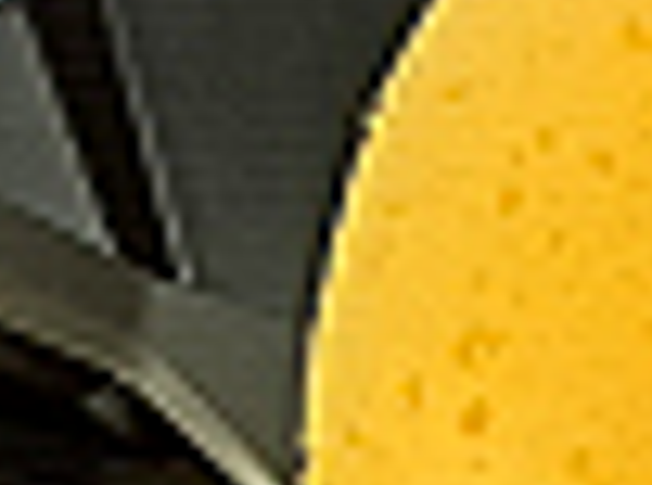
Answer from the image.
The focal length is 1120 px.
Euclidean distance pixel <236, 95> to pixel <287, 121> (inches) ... 1.3
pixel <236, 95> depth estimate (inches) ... 20.5
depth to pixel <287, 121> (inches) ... 19.6
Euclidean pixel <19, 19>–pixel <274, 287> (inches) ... 6.8
